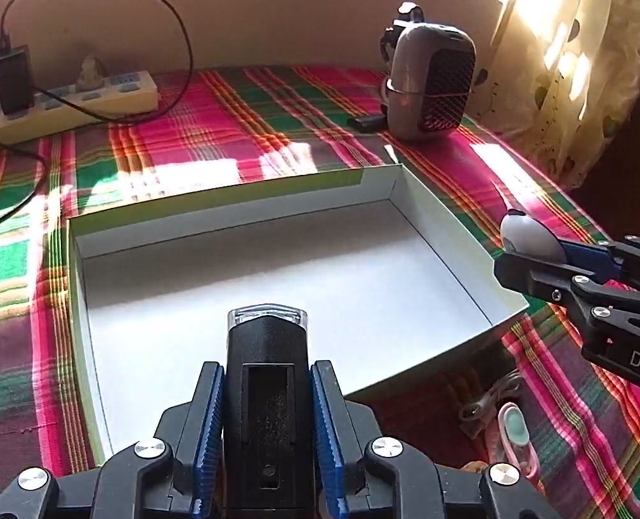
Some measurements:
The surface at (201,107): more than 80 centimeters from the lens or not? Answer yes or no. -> no
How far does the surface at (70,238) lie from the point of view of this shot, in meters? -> Seen from the camera, the surface at (70,238) lies at a depth of 0.184 meters.
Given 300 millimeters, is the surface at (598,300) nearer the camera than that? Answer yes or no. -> yes
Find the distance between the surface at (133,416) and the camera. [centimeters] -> The surface at (133,416) is at a depth of 15.7 centimeters.
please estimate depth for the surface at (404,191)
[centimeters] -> From where the picture was taken, the surface at (404,191) is about 29.8 centimeters away.
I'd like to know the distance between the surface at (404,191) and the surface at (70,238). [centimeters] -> Measured point to point, the surface at (404,191) and the surface at (70,238) are 23.7 centimeters apart.
